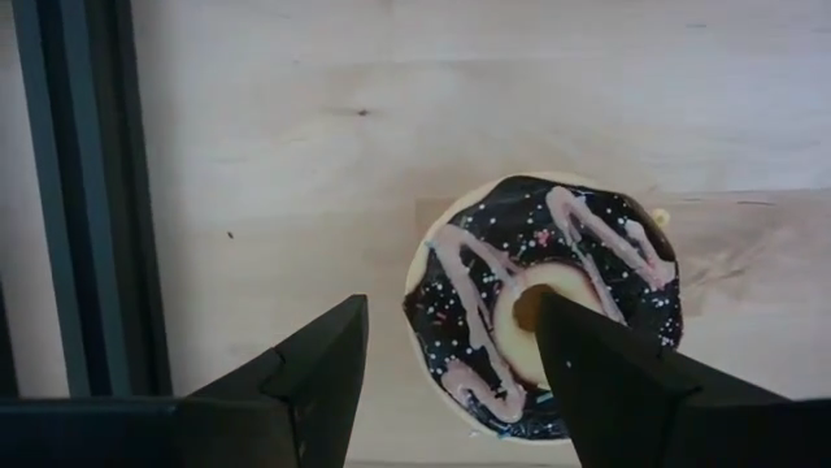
How far does the hand have to reach forward to get level with the dark frame rail seen at (78, 195)?
a: 5.8 cm
b: 3.3 cm
Answer: b
Up-down offset from the TCP line to the dark frame rail seen at (78, 195), per the wrist camera?
a: down by 2.3 cm
b: up by 2.3 cm
Answer: b
How far from the tips of my gripper is the chocolate-iced donut seen at (539, 306)?
a: 2.1 cm
b: 3.5 cm
Answer: a
